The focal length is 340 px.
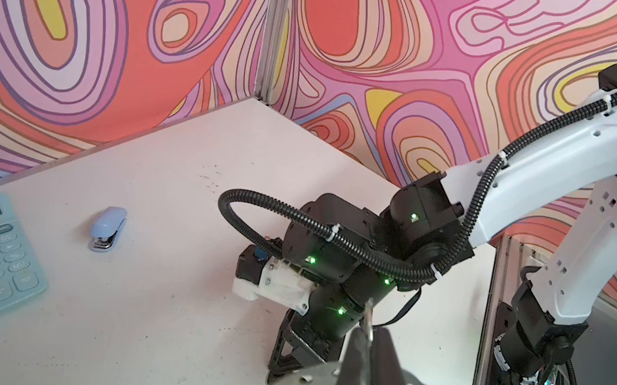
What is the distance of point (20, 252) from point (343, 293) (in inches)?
15.58

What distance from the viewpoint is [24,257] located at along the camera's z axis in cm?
48.3

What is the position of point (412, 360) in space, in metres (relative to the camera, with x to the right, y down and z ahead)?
(0.152, 0.225, 0.499)

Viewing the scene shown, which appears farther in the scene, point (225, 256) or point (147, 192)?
point (147, 192)

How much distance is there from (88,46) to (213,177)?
27.4 cm

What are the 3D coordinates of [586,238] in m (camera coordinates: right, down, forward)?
(0.330, 0.053, 0.364)

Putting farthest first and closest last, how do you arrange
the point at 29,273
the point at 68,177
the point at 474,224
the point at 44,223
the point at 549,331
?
the point at 68,177 → the point at 44,223 → the point at 29,273 → the point at 549,331 → the point at 474,224

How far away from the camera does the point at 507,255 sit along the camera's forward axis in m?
0.706

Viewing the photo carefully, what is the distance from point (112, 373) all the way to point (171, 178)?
31.2cm

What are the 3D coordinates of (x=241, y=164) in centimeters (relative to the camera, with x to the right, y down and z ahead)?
(-13.1, -5.9, 73.7)

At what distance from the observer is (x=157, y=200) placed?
619 mm

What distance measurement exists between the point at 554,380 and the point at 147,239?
0.651 meters

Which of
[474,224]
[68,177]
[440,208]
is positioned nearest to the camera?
[474,224]

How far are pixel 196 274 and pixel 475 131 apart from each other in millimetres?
593

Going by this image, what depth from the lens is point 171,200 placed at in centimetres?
62.6

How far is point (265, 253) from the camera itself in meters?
0.409

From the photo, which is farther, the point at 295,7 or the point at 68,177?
the point at 295,7

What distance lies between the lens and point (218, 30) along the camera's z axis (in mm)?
773

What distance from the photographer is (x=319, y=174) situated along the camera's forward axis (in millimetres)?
770

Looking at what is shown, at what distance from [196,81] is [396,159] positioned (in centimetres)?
50.1

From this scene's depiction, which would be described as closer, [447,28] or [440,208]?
[440,208]

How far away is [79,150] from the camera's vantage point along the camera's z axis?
0.681 metres

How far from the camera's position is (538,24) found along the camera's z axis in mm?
544
